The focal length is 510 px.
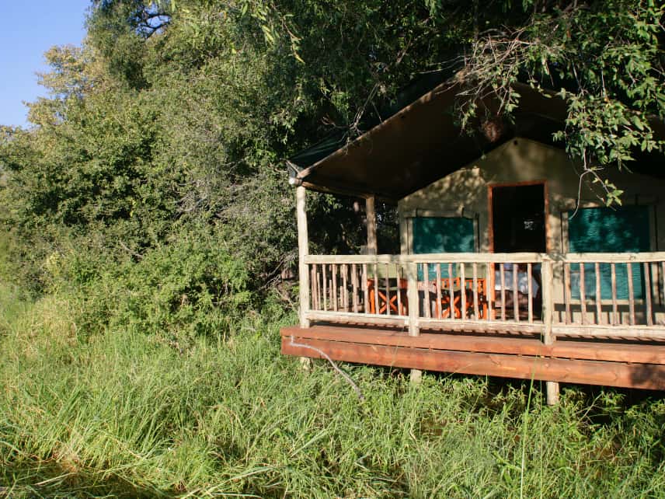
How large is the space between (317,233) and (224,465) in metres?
7.50

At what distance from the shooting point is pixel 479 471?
365 centimetres

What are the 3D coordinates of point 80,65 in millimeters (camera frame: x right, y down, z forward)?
(-10385, -7570, 21284)

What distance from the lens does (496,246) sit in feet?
36.3

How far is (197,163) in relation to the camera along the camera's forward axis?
33.1 ft

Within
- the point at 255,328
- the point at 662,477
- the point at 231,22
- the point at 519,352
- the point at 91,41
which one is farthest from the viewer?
the point at 91,41

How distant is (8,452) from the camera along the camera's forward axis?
444 centimetres

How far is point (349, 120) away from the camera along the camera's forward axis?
771 cm

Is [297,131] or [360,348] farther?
[297,131]

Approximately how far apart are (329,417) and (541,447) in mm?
1804

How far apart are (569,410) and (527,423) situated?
2.22 ft

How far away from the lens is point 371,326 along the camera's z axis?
646 centimetres

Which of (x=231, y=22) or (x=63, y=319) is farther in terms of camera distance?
(x=63, y=319)

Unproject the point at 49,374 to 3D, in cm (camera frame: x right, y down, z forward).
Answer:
(-312, 137, 569)

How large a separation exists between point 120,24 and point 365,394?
53.0ft

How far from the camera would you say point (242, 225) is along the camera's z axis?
31.7 ft

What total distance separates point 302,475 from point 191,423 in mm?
1404

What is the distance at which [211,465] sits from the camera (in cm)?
393

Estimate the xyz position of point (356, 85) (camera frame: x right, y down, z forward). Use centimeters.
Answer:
(33, -227, 709)

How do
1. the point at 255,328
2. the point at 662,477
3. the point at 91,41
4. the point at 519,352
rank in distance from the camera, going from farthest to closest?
1. the point at 91,41
2. the point at 255,328
3. the point at 519,352
4. the point at 662,477

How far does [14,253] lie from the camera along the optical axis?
14.1 metres

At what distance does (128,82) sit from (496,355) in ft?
51.5

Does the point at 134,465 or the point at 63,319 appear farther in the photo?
the point at 63,319
